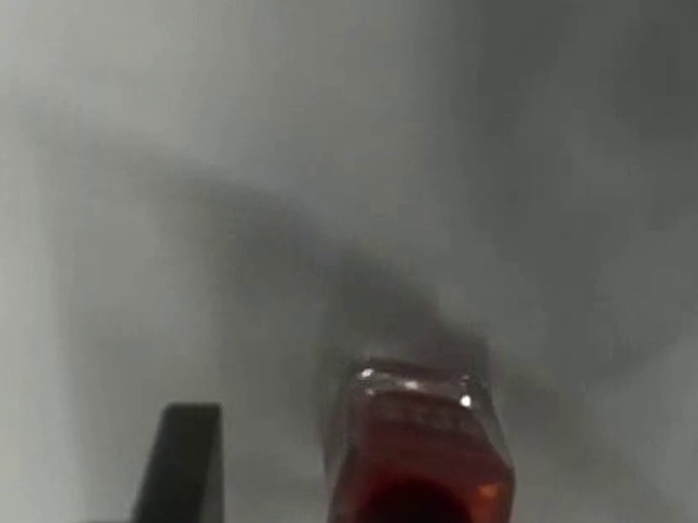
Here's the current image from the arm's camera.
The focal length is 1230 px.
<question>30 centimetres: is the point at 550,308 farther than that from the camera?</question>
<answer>no</answer>
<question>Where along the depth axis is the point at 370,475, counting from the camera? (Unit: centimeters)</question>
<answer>18.5</answer>
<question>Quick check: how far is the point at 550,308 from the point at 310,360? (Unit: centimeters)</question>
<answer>4.5</answer>
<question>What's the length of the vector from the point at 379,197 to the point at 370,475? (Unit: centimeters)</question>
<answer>5.6</answer>
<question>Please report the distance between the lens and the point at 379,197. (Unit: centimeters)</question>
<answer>22.0</answer>
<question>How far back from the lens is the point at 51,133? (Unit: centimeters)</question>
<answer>21.9</answer>
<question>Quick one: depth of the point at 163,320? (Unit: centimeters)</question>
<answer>22.6</answer>
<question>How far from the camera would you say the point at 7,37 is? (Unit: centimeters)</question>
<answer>21.5</answer>
